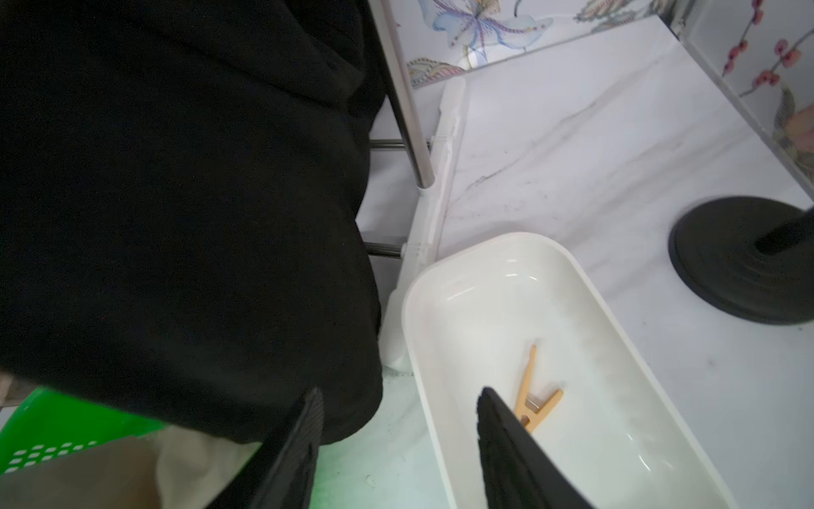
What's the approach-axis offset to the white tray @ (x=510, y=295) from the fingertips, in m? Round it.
0.19 m.
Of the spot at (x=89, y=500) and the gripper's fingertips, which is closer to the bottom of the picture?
The spot at (x=89, y=500).
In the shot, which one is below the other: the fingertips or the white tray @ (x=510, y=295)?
The fingertips.
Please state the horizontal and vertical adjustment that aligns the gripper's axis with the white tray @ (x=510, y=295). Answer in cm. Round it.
Right 12 cm, down 10 cm.
